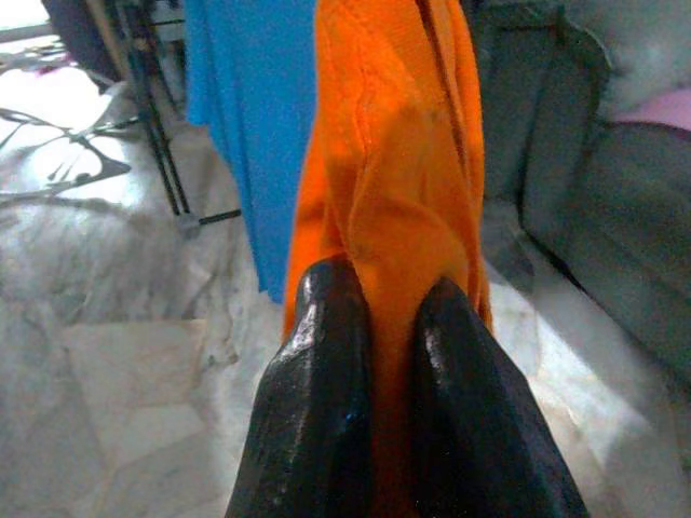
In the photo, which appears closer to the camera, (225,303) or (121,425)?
(121,425)

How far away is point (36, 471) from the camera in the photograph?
31.33 inches

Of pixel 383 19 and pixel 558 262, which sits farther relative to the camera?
pixel 558 262

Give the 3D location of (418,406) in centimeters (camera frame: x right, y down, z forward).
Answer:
(1.0, 2.2, 6.4)

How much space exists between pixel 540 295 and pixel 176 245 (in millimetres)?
950

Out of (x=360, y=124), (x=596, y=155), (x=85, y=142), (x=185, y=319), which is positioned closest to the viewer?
(x=360, y=124)

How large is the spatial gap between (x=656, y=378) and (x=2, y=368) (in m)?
1.38

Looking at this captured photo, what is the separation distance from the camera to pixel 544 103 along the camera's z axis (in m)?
0.94

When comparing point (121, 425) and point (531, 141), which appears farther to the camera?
point (531, 141)

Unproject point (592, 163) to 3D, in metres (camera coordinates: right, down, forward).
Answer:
(0.471, -0.182, 0.832)

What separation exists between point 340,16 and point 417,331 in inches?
2.79

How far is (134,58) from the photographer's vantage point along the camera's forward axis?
3.254 ft

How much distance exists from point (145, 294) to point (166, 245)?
0.577ft

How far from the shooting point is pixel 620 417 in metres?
0.83

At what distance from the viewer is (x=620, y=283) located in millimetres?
872

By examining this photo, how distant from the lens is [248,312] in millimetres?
1024

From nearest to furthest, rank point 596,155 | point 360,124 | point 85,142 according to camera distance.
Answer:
point 360,124 < point 596,155 < point 85,142

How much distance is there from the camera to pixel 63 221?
128.8 cm

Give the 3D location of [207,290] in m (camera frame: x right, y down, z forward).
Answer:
(-0.344, 0.081, 1.075)

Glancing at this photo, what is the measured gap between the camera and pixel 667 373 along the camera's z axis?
880mm

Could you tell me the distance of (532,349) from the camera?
0.93 meters

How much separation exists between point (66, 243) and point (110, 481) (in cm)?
72.4

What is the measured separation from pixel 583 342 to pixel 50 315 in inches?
48.35
